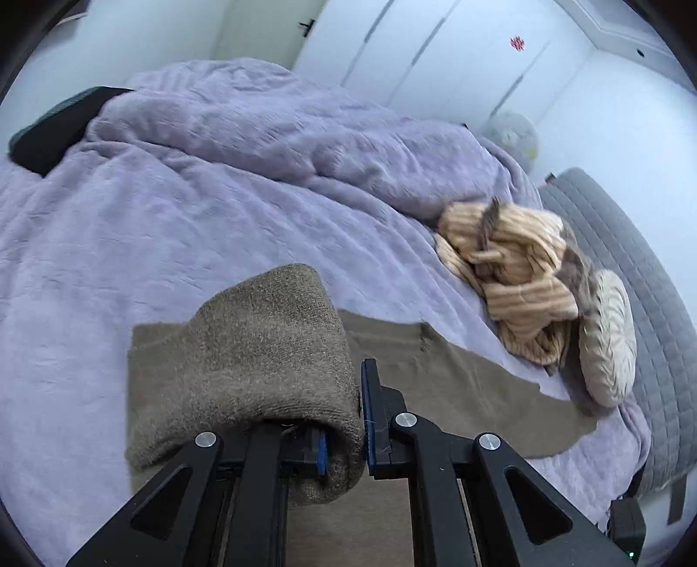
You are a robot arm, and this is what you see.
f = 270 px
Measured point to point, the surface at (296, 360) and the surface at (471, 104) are 214 centimeters apart.
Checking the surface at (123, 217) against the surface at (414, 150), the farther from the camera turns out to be the surface at (414, 150).
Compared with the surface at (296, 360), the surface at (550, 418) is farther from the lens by 28 centimeters.
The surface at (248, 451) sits 6 centimeters from the camera.
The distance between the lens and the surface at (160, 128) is 27 centimeters.
